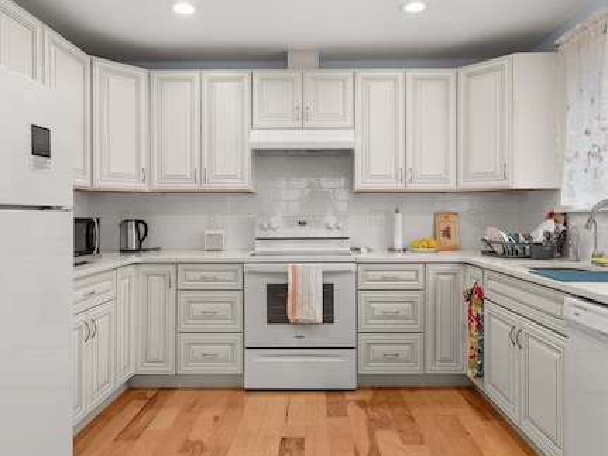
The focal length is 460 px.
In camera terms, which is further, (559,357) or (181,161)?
(181,161)

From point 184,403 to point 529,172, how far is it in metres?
2.83

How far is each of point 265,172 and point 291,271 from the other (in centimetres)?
103

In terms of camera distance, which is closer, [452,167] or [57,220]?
[57,220]

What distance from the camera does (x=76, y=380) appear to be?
2.52 meters

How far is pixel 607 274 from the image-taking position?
220cm

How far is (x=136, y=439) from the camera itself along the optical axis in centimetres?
256

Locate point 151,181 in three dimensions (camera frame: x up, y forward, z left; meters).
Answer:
(0.37, 3.57, 1.19)

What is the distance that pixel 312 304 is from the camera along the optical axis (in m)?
3.19

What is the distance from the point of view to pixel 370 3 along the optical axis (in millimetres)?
2750

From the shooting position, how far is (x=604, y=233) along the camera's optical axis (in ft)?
8.91

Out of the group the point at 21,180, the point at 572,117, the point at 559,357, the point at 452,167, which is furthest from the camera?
the point at 452,167

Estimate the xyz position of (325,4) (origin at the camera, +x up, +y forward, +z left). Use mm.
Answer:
(1364, 2759, -130)

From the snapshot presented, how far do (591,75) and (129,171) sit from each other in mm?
3174

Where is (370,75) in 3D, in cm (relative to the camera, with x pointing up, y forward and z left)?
(119, 354, -52)

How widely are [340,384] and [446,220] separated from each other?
1.59 m

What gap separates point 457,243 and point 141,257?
249cm

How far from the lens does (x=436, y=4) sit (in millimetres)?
2781

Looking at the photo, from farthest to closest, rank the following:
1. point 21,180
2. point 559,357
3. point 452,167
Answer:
point 452,167 > point 559,357 > point 21,180

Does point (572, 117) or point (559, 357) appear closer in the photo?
point (559, 357)

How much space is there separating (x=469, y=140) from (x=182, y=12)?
2.24m

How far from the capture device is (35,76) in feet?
8.49

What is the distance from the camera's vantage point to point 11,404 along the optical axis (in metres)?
1.66
